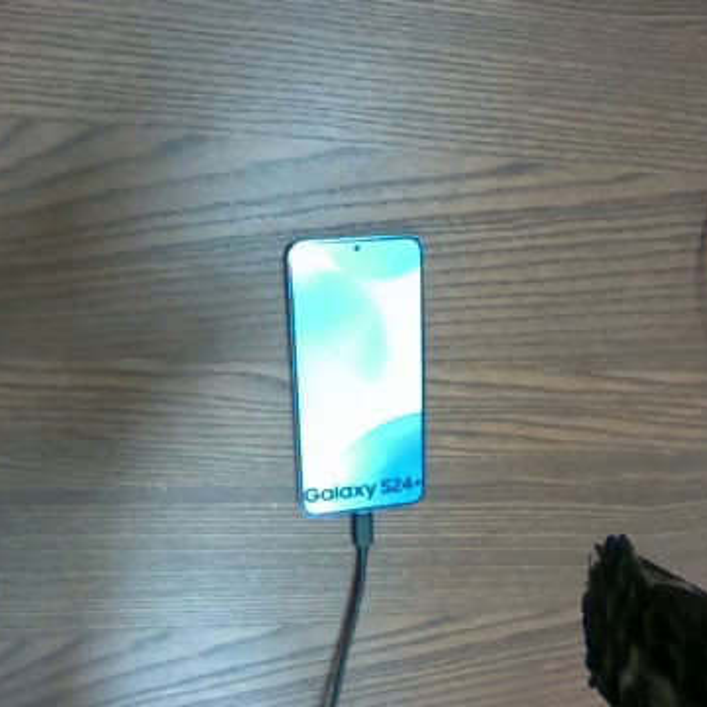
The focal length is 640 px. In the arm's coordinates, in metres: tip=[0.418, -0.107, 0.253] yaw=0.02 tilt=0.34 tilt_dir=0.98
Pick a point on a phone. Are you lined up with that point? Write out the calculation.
Phone: pixel (356, 374)
Going straight down, the gripper lands at: (198, 330)
Offset right in the picture ≈ 0.087 m
Offset up in the picture ≈ -0.025 m
Picture right, in the arm's axes = (cos(yaw), sin(yaw)) = (cos(0.02), sin(0.02)) = (1.000, 0.020)
Picture up, in the arm's axes = (-sin(yaw), cos(yaw)) = (-0.020, 1.000)
Move = offset right · picture right + offset up · picture up = 0.087 · (1.000, 0.020) + (-0.025) · (-0.020, 1.000) = (0.087, -0.023) m
Goal = tip + move = (0.418, -0.107) + (0.087, -0.023) = (0.505, -0.130) m
Length of the move = √(0.087² + (-0.023)²) = 0.090 m
Lined up (within 0.02 m)? 0.090 ≥ 0.02, so no
